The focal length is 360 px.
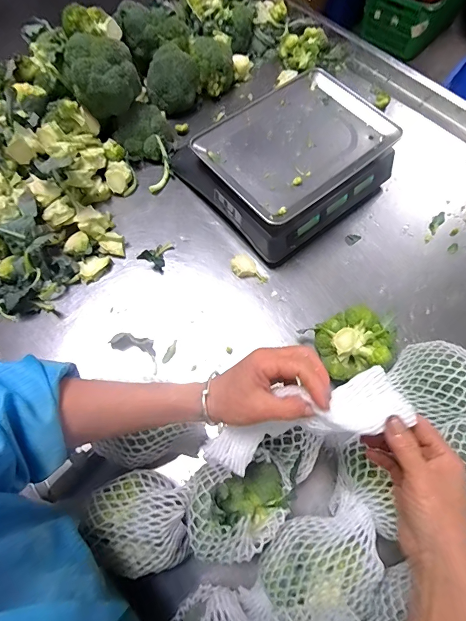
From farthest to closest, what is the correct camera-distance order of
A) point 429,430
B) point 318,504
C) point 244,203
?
point 244,203, point 318,504, point 429,430

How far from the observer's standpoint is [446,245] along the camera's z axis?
68.8cm

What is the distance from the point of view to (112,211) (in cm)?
74.4

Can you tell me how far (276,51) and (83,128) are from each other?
53.9cm

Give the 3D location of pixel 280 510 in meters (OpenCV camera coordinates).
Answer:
(0.057, 0.241, 0.440)

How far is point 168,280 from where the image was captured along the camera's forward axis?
26.54 inches

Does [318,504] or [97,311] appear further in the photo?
[97,311]

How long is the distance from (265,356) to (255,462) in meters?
0.170

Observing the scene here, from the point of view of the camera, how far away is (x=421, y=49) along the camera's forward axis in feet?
6.881

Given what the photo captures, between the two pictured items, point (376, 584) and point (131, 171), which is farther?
point (131, 171)

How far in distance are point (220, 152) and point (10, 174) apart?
0.379 meters

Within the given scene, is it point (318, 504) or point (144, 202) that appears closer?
point (318, 504)

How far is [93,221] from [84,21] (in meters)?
0.401

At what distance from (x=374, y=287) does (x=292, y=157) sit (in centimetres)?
27.8

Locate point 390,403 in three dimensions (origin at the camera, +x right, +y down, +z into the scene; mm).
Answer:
(157, 93, 363)

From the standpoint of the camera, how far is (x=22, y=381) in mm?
334

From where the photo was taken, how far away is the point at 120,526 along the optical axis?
413mm

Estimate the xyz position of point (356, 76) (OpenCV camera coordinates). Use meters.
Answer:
(0.301, -0.573, 0.890)

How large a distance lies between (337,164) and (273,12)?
1.963 feet

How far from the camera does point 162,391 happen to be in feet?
1.199

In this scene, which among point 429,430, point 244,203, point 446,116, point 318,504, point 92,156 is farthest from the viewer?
point 446,116

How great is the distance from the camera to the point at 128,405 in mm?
354

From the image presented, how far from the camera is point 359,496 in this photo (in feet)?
1.460
